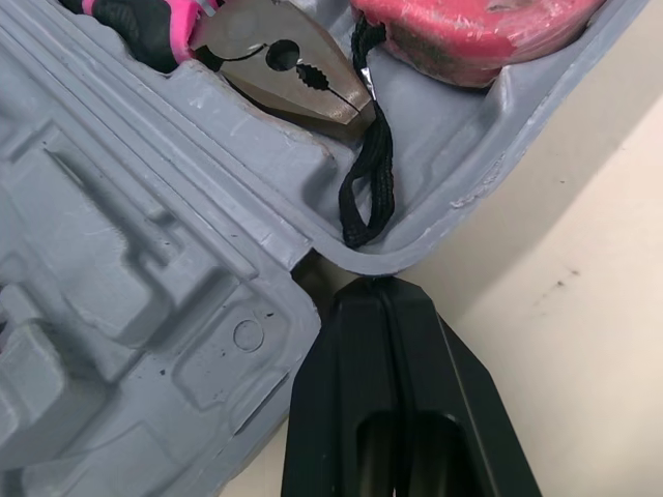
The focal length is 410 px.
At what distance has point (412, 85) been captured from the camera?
110 mm

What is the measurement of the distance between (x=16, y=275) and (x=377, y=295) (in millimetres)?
114

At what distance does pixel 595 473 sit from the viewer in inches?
3.28

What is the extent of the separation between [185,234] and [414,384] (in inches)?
2.88

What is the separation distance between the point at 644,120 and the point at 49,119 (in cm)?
17.5

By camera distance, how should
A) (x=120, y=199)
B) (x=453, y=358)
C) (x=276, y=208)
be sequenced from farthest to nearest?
1. (x=120, y=199)
2. (x=276, y=208)
3. (x=453, y=358)

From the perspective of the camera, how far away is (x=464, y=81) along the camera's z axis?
0.102 metres

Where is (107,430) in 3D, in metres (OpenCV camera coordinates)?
(-0.058, 0.046, 0.101)

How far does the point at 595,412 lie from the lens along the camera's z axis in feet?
0.284

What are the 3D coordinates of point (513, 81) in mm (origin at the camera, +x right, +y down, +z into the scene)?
(40, -38, 92)

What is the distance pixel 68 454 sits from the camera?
0.103 metres

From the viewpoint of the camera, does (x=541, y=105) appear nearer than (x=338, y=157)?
Yes

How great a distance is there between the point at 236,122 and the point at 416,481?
9.0cm

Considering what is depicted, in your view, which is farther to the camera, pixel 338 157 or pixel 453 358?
pixel 338 157

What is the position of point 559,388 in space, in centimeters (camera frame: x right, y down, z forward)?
(5.0, 3.1, 8.9)

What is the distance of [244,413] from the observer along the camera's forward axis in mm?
80

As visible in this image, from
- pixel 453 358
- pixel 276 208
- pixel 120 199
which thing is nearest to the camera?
pixel 453 358

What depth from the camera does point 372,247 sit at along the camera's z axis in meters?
0.088

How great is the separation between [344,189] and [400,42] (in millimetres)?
43

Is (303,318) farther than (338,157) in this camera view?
No

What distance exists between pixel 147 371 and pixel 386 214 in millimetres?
73

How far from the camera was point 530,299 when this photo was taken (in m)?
0.096

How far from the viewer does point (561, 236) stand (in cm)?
9.8
